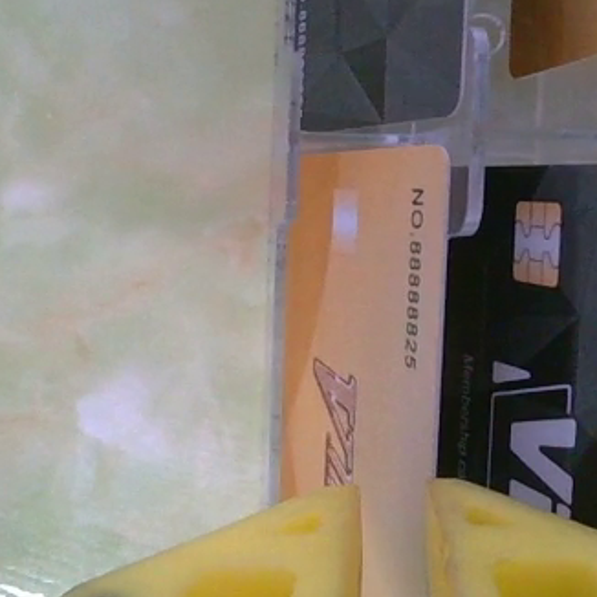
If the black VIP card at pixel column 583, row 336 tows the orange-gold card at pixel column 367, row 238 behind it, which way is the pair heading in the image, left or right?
Right.

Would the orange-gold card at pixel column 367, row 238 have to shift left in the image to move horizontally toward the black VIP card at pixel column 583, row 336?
No.

